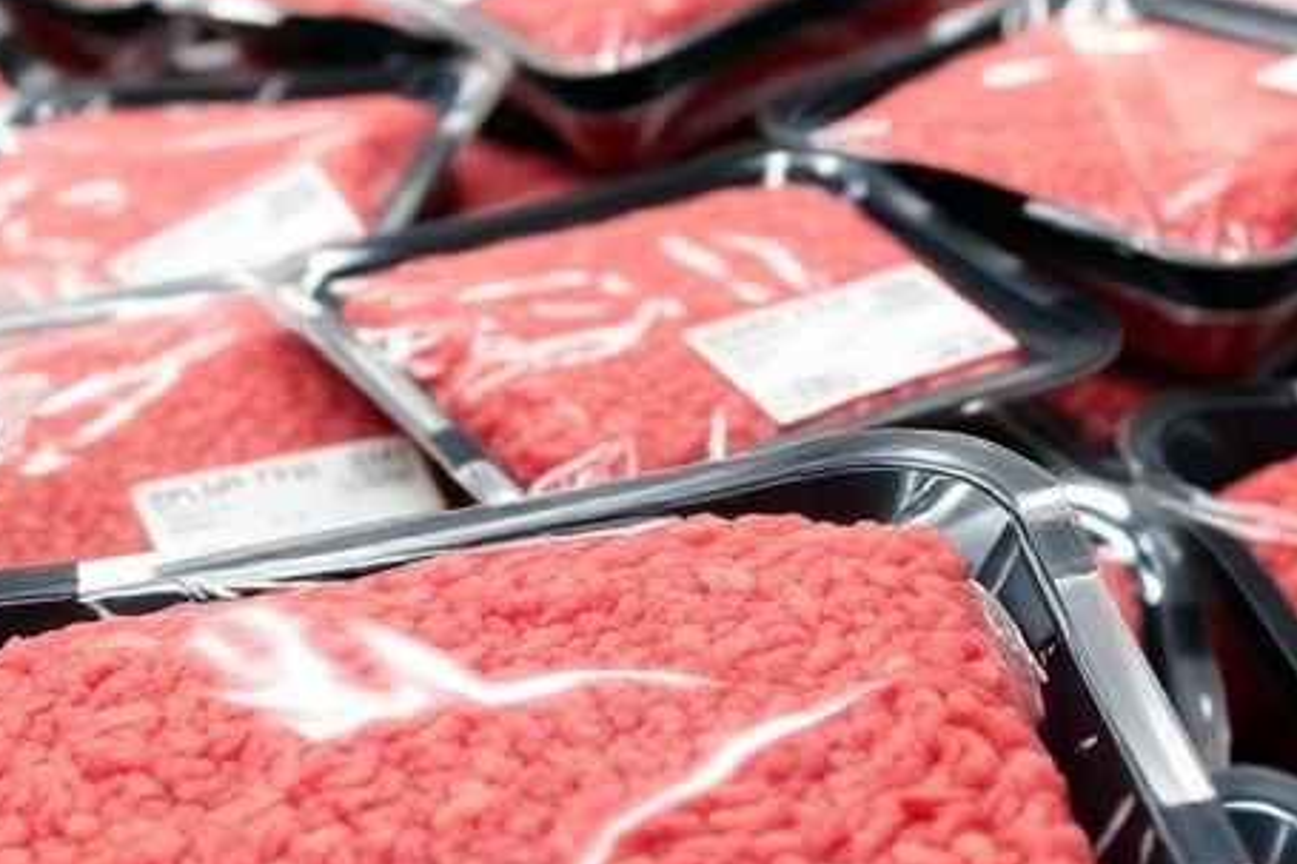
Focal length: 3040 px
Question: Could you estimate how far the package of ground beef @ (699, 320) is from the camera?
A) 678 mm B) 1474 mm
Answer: A

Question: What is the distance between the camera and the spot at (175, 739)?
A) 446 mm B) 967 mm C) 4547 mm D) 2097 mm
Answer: A

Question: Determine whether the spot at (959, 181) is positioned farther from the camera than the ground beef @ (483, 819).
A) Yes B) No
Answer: A

